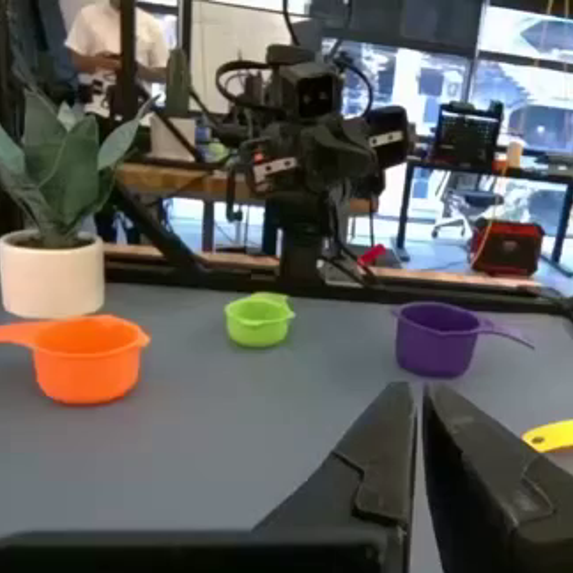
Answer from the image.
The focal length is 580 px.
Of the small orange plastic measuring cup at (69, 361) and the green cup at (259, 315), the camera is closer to the small orange plastic measuring cup.
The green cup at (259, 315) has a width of 0.067 m.
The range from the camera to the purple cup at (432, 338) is 0.550 m.
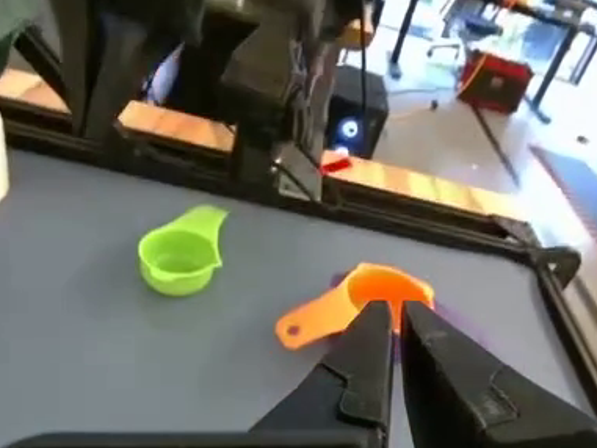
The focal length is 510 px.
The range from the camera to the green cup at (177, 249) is 0.465 m.
